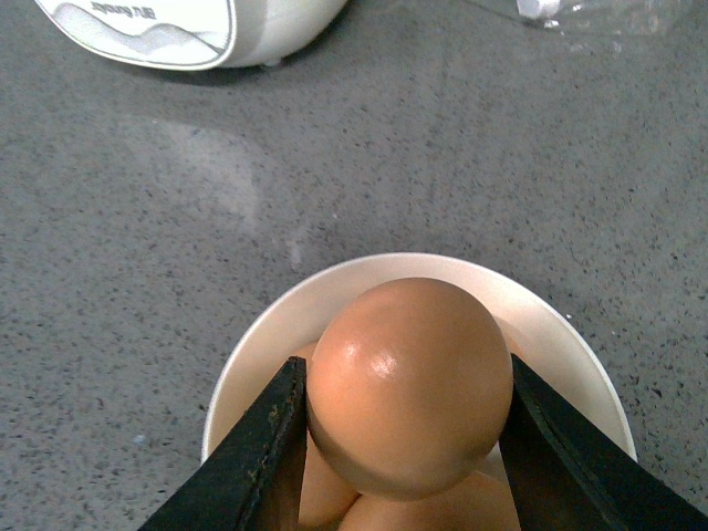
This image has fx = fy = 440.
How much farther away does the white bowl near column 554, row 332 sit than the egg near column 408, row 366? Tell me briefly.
About 55 mm further away.

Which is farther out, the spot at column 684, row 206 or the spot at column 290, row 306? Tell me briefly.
The more distant is the spot at column 684, row 206.

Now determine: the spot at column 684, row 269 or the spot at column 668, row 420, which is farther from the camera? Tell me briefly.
The spot at column 684, row 269 is farther.

